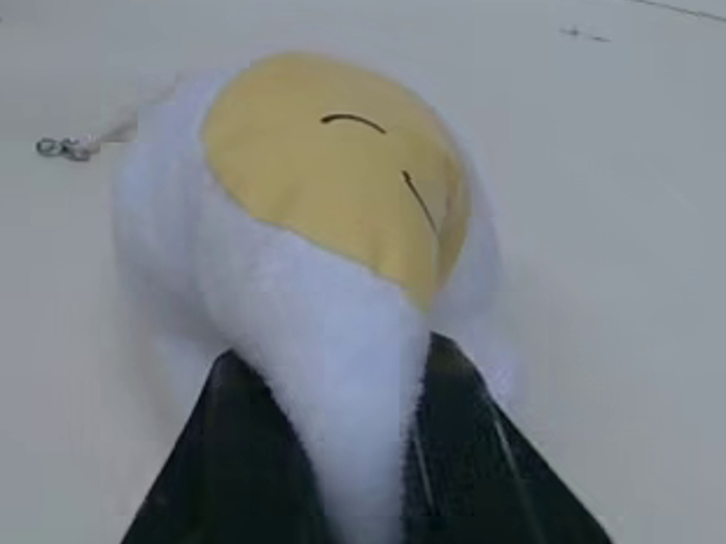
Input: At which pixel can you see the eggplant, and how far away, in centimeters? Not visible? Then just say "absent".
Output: absent
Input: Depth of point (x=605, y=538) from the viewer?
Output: It's roughly 6.7 cm from the lens.
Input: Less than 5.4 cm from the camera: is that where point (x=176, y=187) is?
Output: no
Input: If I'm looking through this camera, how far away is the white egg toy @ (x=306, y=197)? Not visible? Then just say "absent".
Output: About 8.2 cm.
